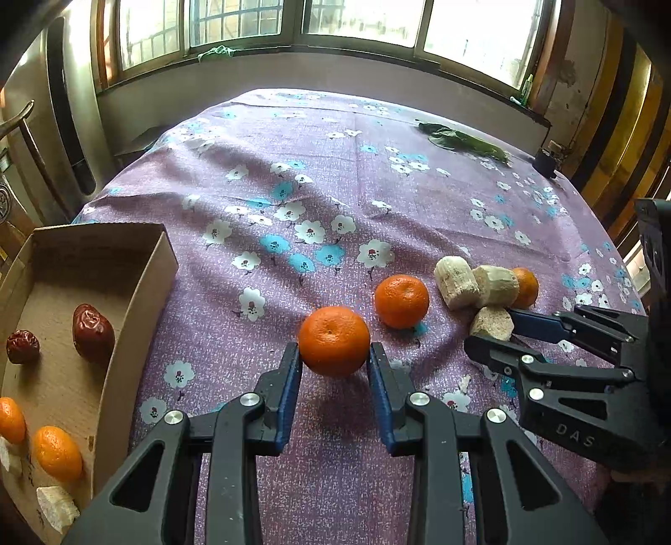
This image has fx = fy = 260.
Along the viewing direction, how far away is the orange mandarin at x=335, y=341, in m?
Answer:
That's 0.108 meters.
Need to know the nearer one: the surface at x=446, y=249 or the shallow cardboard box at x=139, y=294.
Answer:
The shallow cardboard box at x=139, y=294, by the look of it.
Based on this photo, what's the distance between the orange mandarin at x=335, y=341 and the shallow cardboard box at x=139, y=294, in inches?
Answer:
My estimate is 4.2 inches.
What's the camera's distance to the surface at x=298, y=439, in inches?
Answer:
About 4.5 inches.
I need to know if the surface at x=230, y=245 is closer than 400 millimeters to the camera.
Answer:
yes
